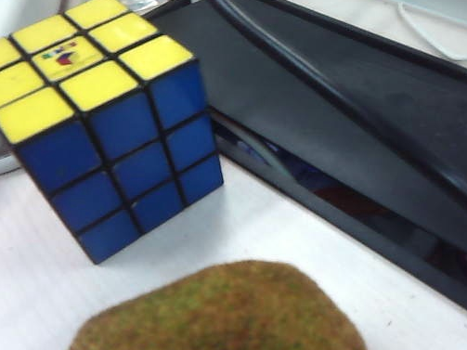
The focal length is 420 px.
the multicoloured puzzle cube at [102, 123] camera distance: 11.6 cm
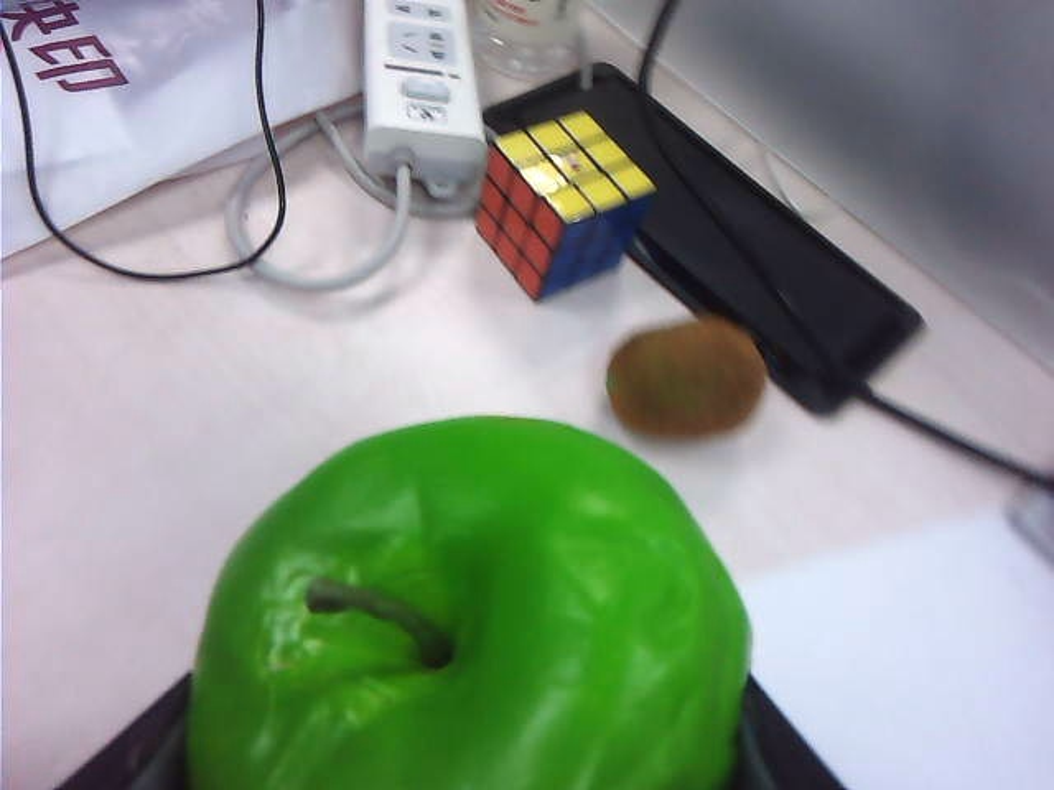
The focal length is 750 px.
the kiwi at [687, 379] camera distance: 30.4 cm
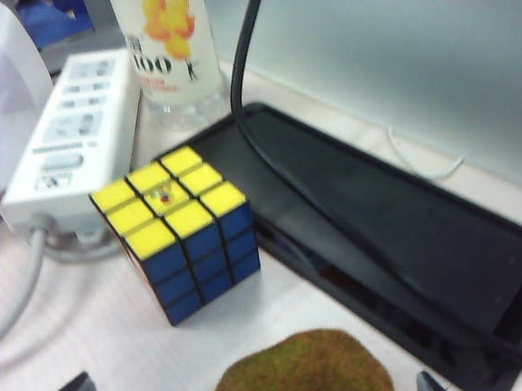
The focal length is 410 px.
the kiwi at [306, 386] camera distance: 13.9 cm
